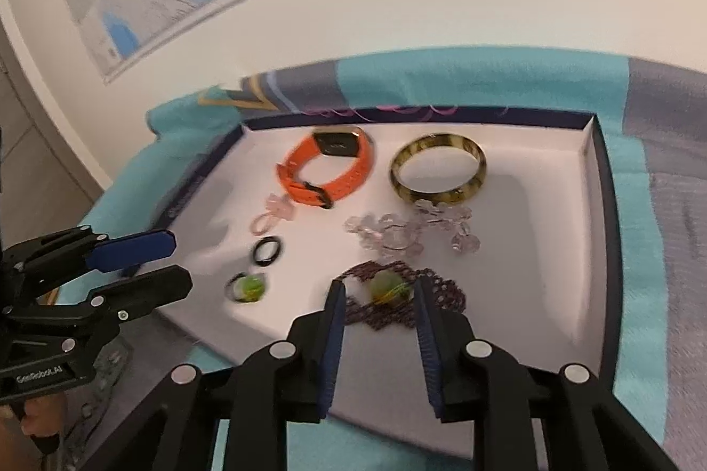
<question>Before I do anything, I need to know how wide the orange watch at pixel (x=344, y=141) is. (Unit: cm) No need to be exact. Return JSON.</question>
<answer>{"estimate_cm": 7}</answer>
